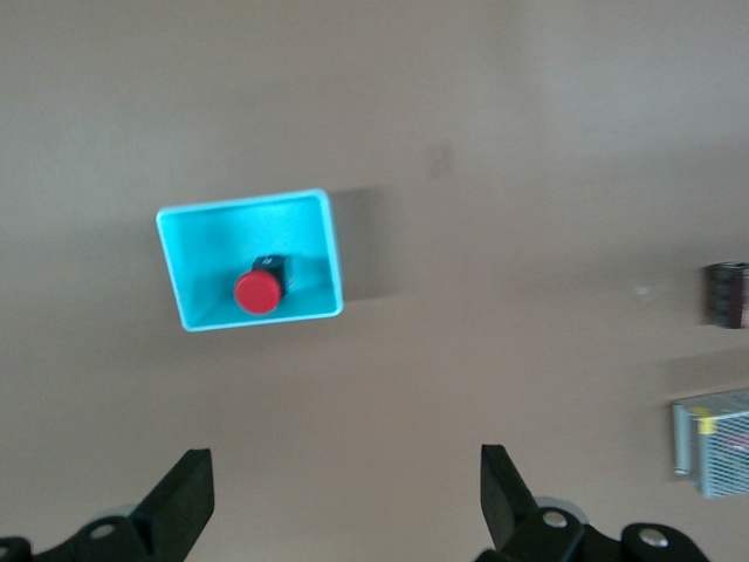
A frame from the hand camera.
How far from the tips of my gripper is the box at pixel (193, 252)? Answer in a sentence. The Euclidean distance from the gripper fingertips to the box at pixel (193, 252) is 319 millimeters.
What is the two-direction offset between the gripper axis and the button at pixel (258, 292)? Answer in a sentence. The horizontal and vertical correction to target the button at pixel (258, 292) is 92 millimeters to the left and 37 millimeters up.
